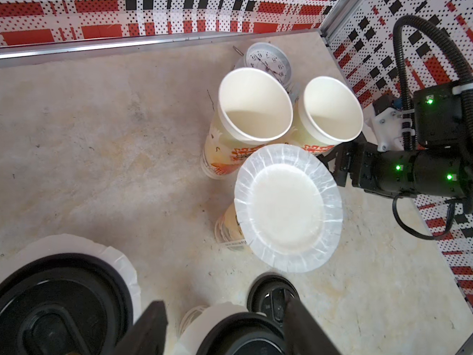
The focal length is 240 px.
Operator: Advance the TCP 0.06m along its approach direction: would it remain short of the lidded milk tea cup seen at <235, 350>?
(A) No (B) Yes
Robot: A
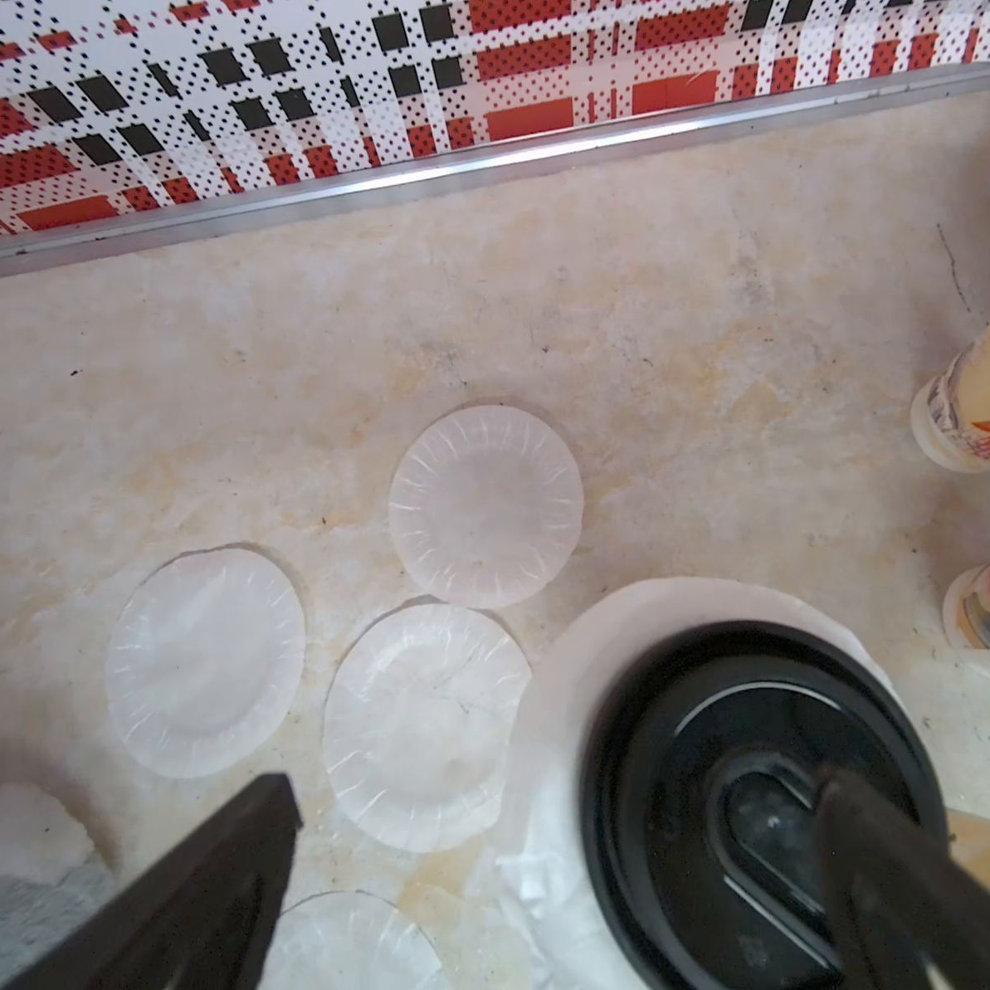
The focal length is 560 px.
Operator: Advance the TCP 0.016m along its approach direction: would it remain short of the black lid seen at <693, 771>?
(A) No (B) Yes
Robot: B
